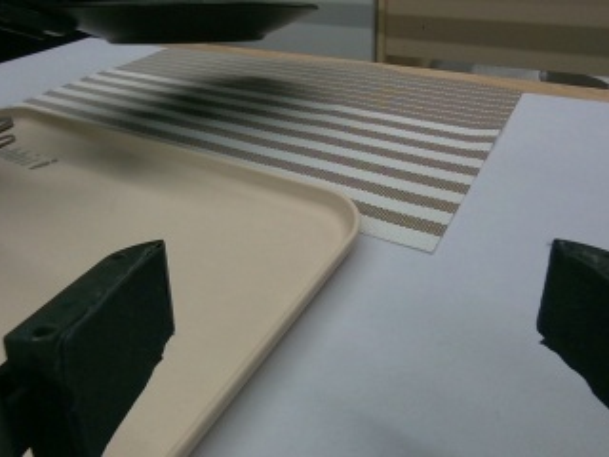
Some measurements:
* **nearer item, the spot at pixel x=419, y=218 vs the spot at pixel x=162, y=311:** The spot at pixel x=162, y=311
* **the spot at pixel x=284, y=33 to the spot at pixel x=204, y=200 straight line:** 150.9 centimeters
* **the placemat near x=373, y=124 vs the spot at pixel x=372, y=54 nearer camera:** The placemat near x=373, y=124
